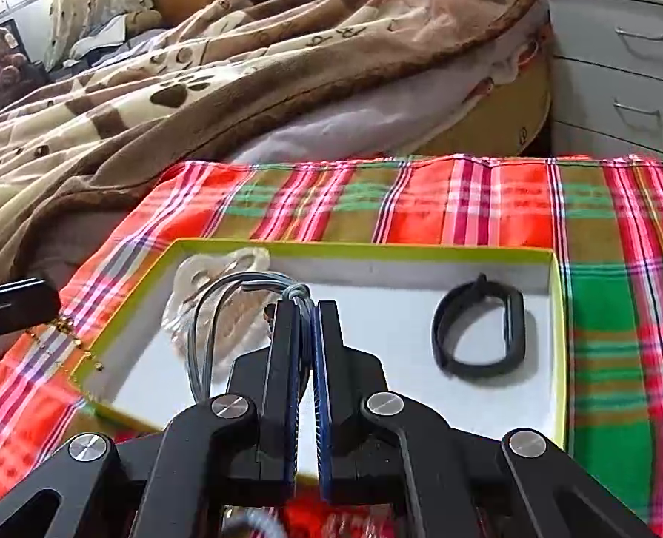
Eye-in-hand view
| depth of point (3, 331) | 15.2 centimeters |
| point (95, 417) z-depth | 26.6 centimeters |
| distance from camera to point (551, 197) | 32.5 centimeters |
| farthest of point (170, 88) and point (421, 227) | Point (170, 88) |
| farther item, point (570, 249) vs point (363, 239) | Point (363, 239) |
